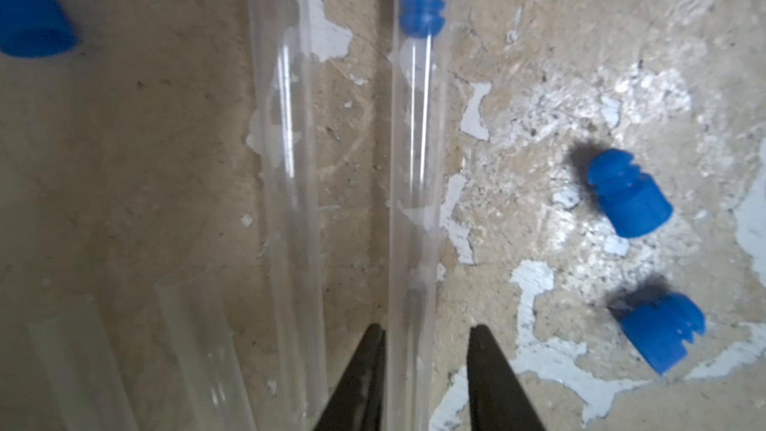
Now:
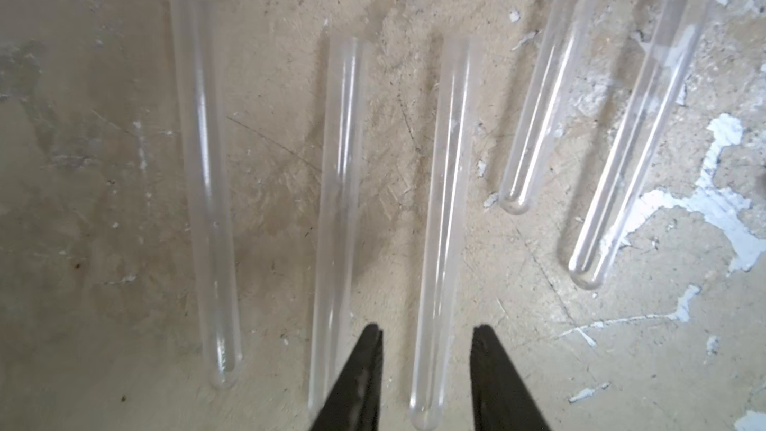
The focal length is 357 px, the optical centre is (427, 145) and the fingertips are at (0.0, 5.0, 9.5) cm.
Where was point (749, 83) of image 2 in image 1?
[544, 220]
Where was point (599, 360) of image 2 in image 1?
out of view
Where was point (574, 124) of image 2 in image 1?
[355, 316]
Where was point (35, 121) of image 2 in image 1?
out of view
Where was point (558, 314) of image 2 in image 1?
out of view
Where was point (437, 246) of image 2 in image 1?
out of view
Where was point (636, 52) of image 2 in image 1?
[399, 222]
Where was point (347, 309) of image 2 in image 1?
out of view
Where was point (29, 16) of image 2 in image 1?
out of view
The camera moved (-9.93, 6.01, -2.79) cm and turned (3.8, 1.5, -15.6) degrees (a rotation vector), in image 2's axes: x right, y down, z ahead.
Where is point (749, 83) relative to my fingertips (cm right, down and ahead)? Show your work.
Same point in image 1: (544, 220)
Lens distortion: small
Without the rotation = (544, 220) rotated by (-3.8, -1.5, 15.6) degrees = (508, 272)
Disparity in x = 508 - 749 = -241 px
Pixels from centre = 508 - 427 = 81 px
Depth = (focal length × move right - pixels from centre × move ahead) / disparity = (357 × (-9.93) - 81 × (-2.79)) / (-241) = (-3545.01 - (-225.99)) / (-241) = -3319.02 / (-241) = 13.8 cm
Right of the camera ≈ 12.5 cm
Down from the camera ≈ -2.2 cm
Offset = (right, down, depth) - fingertips = (12.5, -2.2, 13.8) - (0.0, 5.0, 9.5) = (12.5, -7.2, 4.3) cm
Between the fingers? no
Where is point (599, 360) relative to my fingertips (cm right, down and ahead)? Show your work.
Same point in image 1: out of view, so can't triangulate
Depth ≈ 15.1 cm
Right of the camera ≈ 7.3 cm
Down from the camera ≈ 8.5 cm
Offset = (right, down, depth) - fingertips = (7.3, 8.5, 15.1) - (0.0, 5.0, 9.5) = (7.3, 3.5, 5.6) cm
Between the fingers? no
